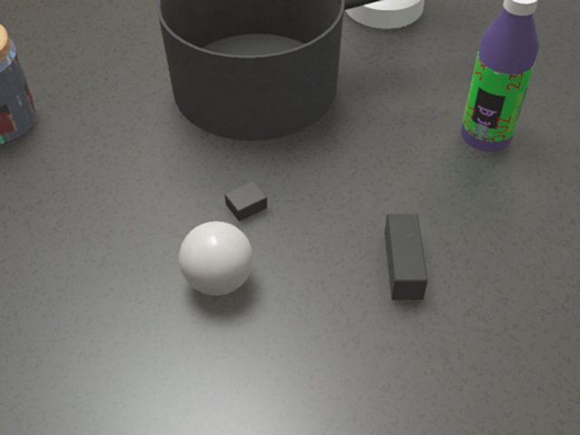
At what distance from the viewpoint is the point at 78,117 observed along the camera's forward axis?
86.5cm

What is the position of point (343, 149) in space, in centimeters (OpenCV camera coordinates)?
(5.9, -7.3, 82.9)

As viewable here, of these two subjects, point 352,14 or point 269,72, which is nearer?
point 269,72

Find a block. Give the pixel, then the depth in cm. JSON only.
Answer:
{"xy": [246, 200], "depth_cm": 75.7}

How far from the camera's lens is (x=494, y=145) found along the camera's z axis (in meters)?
0.82

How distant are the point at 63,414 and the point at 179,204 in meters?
0.24

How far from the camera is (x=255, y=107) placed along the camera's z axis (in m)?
0.80

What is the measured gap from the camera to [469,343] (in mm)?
669

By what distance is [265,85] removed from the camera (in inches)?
30.67

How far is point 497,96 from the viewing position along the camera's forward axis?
76.8cm

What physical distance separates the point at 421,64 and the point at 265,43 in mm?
194

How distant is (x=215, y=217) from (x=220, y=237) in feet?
0.34

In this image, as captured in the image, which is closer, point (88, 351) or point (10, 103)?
point (88, 351)

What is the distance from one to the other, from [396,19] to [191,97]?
0.987ft

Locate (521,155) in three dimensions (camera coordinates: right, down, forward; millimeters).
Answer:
(250, -67, 822)

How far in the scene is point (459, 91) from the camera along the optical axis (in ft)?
2.93

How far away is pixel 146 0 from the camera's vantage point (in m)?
1.02

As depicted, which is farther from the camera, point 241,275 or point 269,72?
point 269,72
